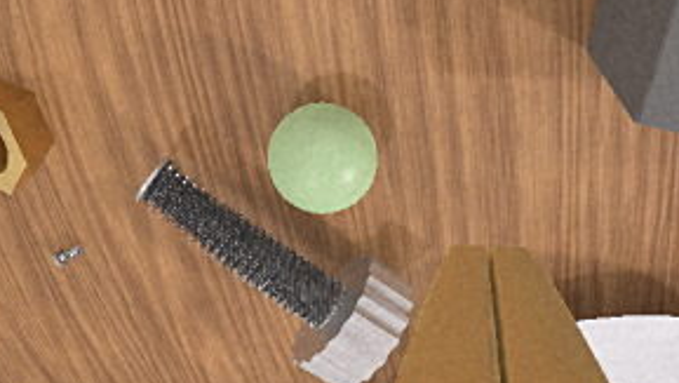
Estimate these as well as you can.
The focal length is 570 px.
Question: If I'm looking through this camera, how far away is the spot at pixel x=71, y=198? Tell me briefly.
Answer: About 23.5 cm.

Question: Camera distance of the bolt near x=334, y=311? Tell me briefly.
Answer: 19.4 cm from the camera.

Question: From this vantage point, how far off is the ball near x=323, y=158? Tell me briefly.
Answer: 16.2 cm.

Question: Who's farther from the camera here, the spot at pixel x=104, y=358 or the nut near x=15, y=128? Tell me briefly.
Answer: I think the spot at pixel x=104, y=358.

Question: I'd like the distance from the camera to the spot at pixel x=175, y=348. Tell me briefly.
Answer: Approximately 27.3 cm.

